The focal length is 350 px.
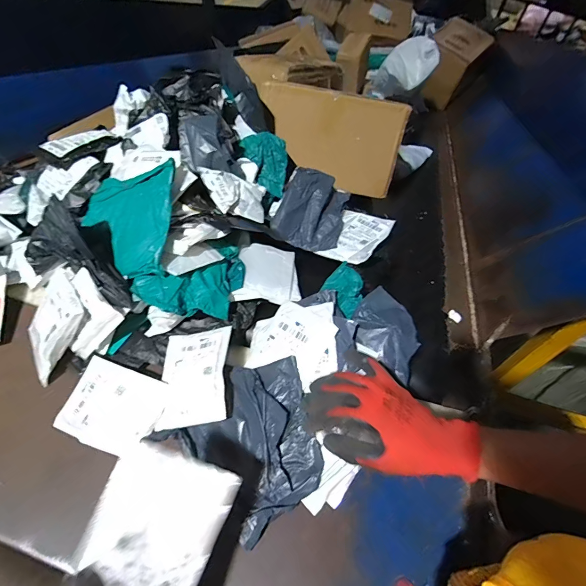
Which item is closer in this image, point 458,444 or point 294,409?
point 458,444

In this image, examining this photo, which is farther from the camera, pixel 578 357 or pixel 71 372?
pixel 578 357

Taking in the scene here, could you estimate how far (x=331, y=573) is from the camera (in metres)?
0.403

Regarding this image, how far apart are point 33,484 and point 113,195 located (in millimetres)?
449

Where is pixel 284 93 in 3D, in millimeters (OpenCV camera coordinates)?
(-20, -463, 809)

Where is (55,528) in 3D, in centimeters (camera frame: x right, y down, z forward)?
(-29.2, 29.0, 43.0)

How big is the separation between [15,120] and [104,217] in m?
0.877

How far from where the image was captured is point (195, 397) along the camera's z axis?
487 mm

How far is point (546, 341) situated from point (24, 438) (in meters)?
0.944

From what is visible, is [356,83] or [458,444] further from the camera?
[356,83]

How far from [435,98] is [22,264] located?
232.1cm

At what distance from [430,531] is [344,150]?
793mm

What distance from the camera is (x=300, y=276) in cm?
68.8

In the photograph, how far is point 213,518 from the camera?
13.34 inches

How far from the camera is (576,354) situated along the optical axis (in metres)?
1.346

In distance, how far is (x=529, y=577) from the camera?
0.819 ft

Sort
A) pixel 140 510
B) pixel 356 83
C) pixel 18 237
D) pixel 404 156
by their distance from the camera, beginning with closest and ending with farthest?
pixel 140 510 → pixel 18 237 → pixel 404 156 → pixel 356 83

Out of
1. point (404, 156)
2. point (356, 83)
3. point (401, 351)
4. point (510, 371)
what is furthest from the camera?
point (356, 83)

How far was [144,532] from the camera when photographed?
32.0cm

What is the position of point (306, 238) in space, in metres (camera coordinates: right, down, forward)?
(0.029, -0.114, 0.723)

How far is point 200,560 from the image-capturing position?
33.2cm

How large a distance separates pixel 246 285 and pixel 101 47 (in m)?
1.673

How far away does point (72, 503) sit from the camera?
1.471 feet
